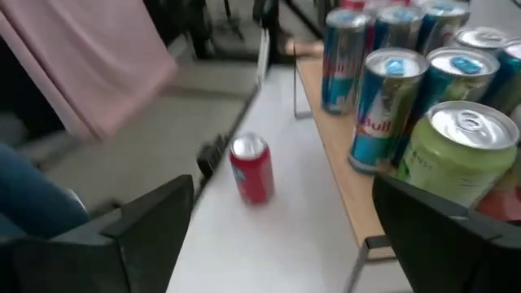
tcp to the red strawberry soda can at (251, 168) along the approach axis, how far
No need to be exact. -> About 27 centimeters along the axis.
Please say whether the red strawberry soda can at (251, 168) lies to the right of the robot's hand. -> No
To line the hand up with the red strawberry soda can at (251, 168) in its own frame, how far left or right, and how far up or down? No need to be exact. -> It's 2 centimeters to the left and 12 centimeters down in the gripper's frame.
